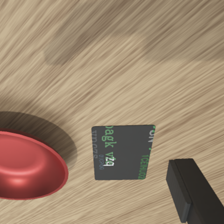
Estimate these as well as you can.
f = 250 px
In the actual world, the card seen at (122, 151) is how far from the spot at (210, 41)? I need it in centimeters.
about 12.1 centimeters
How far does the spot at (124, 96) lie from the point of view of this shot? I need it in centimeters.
about 19.1 centimeters
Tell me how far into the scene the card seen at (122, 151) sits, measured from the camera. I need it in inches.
about 9.3 inches
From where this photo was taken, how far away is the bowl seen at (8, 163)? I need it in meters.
about 0.237 meters
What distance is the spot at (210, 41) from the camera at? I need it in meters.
about 0.163 meters
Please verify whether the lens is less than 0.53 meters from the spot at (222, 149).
yep
